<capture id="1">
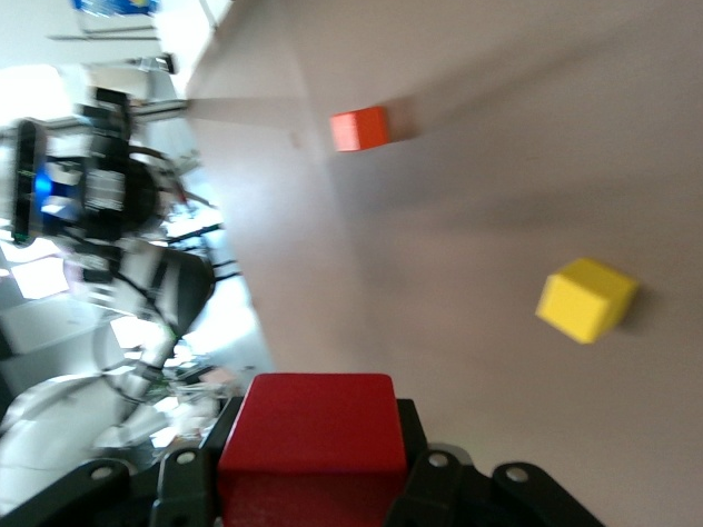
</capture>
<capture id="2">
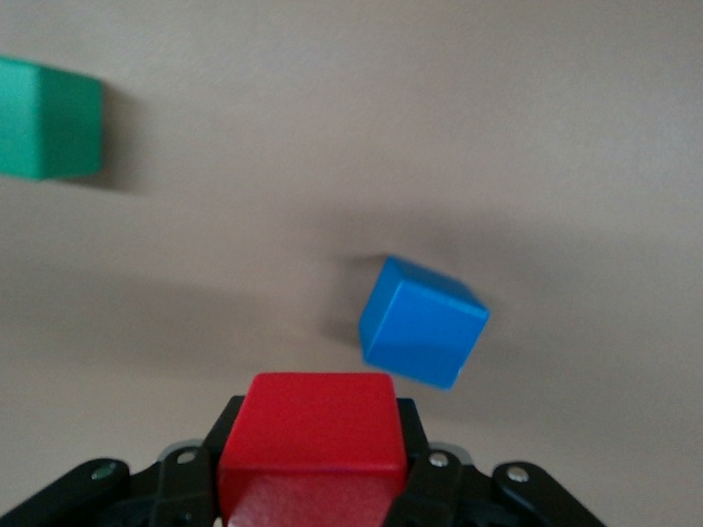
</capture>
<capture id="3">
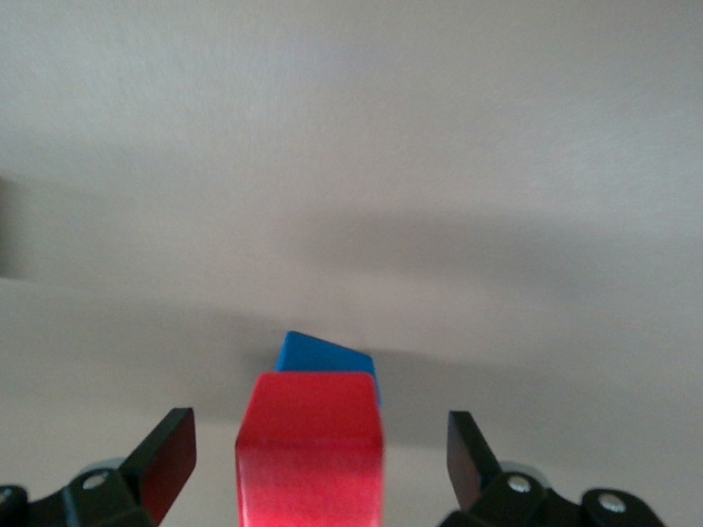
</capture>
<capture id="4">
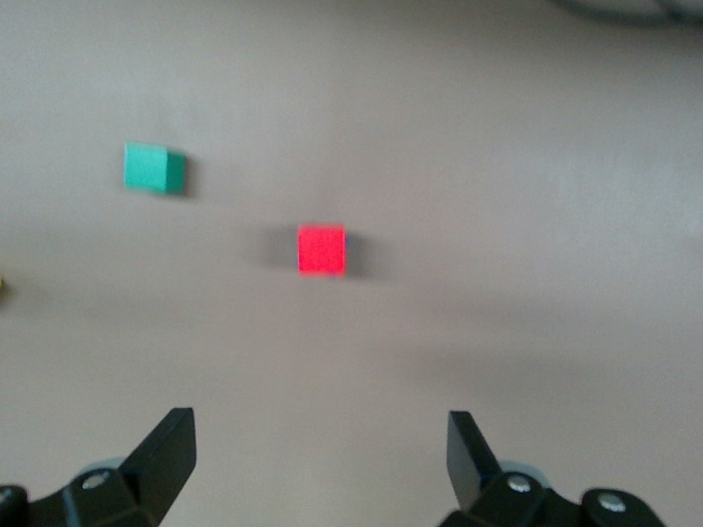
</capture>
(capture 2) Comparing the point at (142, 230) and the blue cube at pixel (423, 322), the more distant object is the point at (142, 230).
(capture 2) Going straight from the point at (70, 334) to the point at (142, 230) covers 3.3 inches.
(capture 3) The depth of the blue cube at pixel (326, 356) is 9.0 inches.
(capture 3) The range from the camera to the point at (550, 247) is 9.0 inches.
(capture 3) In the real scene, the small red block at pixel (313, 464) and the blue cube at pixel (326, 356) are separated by 3.1 inches, point to point.
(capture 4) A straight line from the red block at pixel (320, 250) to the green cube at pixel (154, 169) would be 8.4 inches long.
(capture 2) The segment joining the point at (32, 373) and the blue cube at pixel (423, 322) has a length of 9.7 inches.
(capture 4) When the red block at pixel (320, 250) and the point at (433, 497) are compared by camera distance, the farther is the point at (433, 497).
